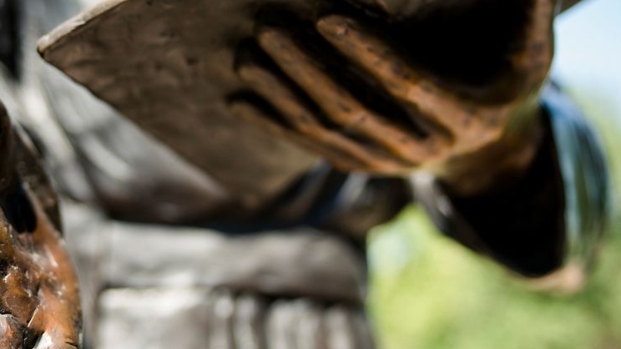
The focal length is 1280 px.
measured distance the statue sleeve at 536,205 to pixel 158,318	0.35 m
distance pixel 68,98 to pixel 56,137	0.04 m
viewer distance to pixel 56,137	1.07 m
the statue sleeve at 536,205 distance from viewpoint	1.12 m
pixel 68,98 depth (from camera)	1.06 m
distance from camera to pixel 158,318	1.04 m
